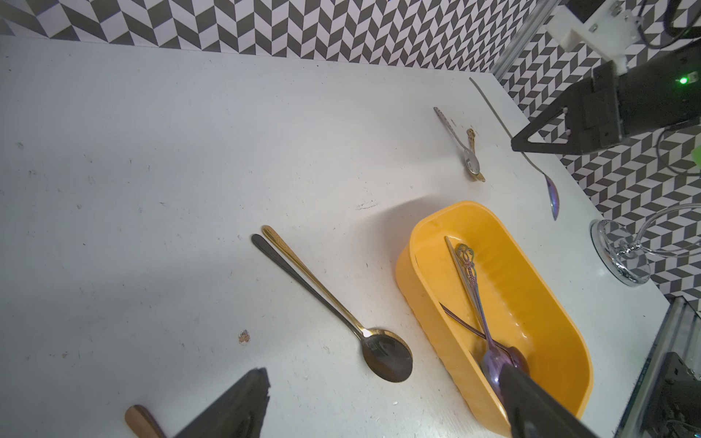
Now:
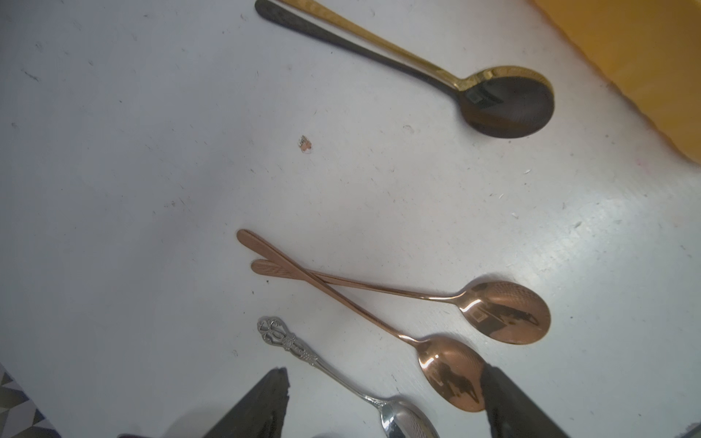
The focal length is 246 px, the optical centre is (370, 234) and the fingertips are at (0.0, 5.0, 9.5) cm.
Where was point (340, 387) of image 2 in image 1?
out of view
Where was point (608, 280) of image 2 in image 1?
out of view
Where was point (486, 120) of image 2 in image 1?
[376, 365]
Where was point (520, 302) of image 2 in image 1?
out of view
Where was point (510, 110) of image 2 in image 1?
[390, 362]
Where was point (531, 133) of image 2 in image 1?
[399, 382]
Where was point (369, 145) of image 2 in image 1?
[295, 354]
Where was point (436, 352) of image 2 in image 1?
out of view
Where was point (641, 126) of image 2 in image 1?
[454, 389]
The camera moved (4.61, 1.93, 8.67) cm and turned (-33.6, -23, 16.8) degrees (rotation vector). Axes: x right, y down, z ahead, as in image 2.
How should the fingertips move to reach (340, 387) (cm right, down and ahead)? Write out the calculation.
In image 1: out of view, so can't triangulate
Depth by eye ≈ 19.5 cm
Right of the camera ≈ -2.4 cm
Down from the camera ≈ 11.4 cm
From the fingertips = (right, down, depth) − fingertips = (-2.4, 11.4, 19.5) − (0.0, 5.0, 9.5) = (-2.4, 6.4, 10.0) cm
Between the fingers? no
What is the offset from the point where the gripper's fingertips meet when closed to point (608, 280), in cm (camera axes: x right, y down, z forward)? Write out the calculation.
In image 1: out of view, so can't triangulate
Depth by eye ≈ 17.0 cm
Right of the camera ≈ 16.4 cm
Down from the camera ≈ 2.9 cm
From the fingertips = (right, down, depth) − fingertips = (16.4, 2.9, 17.0) − (0.0, 5.0, 9.5) = (16.4, -2.1, 7.5) cm
Between the fingers? no
